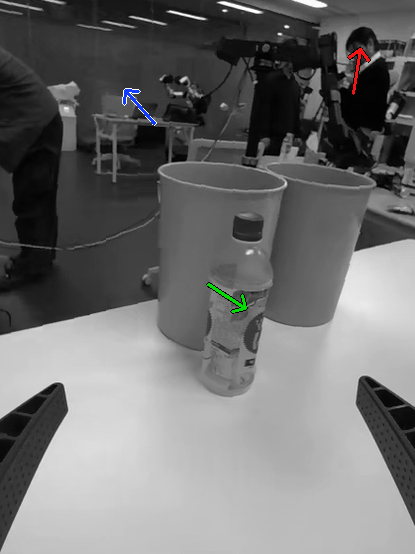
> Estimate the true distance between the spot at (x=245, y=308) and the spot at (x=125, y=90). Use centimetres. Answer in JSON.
{"value_cm": 714.1}
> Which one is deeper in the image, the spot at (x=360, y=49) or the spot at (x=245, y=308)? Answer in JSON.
{"value": "spot at (x=360, y=49)"}
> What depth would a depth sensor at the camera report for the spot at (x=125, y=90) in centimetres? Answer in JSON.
{"value_cm": 662.7}
